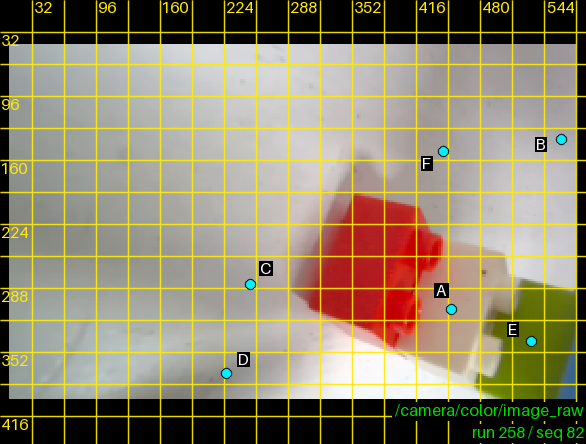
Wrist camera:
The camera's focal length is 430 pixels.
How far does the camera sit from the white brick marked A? 10.1 cm.
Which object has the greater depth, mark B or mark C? Mark B is further.
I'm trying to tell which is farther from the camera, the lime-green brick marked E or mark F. Mark F lies farther out.
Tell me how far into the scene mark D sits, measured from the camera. About 9.2 cm from the camera.
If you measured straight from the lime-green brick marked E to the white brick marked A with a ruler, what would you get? Roughly 2.0 cm in a straight line.
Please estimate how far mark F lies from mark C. Approximately 8.9 cm.
